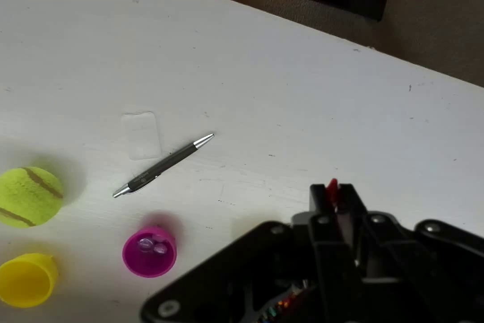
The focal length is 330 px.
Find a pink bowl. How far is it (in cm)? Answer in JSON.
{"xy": [149, 268], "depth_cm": 39.1}
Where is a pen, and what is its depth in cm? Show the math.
Pixel: (164, 165)
Edge pixels: (115, 197), (213, 132)
Size in the image = √((213 − 115)² + (197 − 132)²) = 118 px
True size ≈ 13.7 cm
Distance = focal length × true size ÷ size in the image = 330 × 13.7 ÷ 118 = 38.3 cm
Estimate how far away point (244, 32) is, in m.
0.369
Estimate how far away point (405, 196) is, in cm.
44.2
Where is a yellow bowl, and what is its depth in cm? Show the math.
Pixel: (25, 280)
Edge pixels: (19, 256), (34, 306)
Size in the image = √((34 − 19)² + (306 − 256)²) = 52 px
True size ≈ 6.2 cm
Distance = focal length × true size ÷ size in the image = 330 × 6.2 ÷ 52 = 39.3 cm
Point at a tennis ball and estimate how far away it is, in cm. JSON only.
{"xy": [25, 197], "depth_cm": 32.1}
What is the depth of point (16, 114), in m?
0.356
